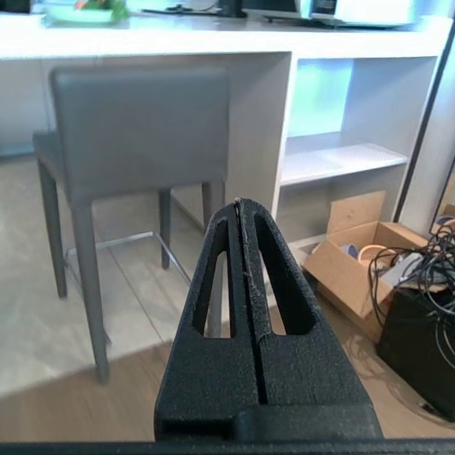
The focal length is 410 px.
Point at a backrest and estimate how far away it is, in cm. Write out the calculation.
Position in the image: (141, 114)
Edges: (59, 135), (228, 122)
Size in the image = sqrt((228 - 59)**2 + (135 - 122)**2) = 169 px
Real size ~ 36.7 cm
Distance = focal length * real size / size in the image = 410 * 36.7 / 169 = 89.0 cm
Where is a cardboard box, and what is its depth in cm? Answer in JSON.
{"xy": [357, 228], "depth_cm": 146.4}
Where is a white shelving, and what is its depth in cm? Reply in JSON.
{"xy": [326, 155], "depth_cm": 140.7}
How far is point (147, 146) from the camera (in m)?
0.867
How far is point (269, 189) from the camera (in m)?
1.218
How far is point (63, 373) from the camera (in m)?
1.133
